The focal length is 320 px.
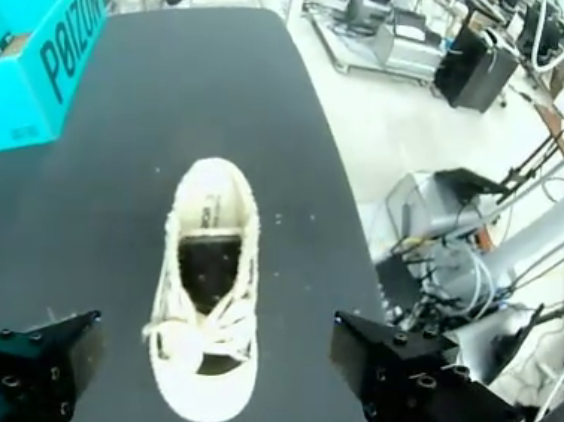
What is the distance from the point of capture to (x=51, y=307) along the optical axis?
0.258 meters

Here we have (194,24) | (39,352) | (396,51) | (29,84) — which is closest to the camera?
(39,352)

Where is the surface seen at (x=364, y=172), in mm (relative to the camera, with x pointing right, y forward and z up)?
(400, 1468, 180)

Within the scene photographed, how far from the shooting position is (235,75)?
1.627 feet

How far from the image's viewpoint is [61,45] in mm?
339

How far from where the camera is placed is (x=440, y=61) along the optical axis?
1863mm

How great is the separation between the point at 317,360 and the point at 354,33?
2.331 m

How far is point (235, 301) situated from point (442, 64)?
2314 millimetres

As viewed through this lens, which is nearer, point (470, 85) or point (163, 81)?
point (163, 81)

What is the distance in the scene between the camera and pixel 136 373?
0.255 m

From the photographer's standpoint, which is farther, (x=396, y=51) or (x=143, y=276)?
(x=396, y=51)

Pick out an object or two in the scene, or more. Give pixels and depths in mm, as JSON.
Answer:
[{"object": "shoe", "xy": [208, 291], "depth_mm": 248}]

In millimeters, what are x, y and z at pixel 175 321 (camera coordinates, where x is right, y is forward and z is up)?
(-77, 215, -83)

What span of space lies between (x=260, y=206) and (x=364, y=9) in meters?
2.191

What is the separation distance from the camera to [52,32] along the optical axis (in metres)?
0.302

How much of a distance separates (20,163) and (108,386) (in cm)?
32.7

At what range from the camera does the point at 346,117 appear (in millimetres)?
1649

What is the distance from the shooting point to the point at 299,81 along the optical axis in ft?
1.724
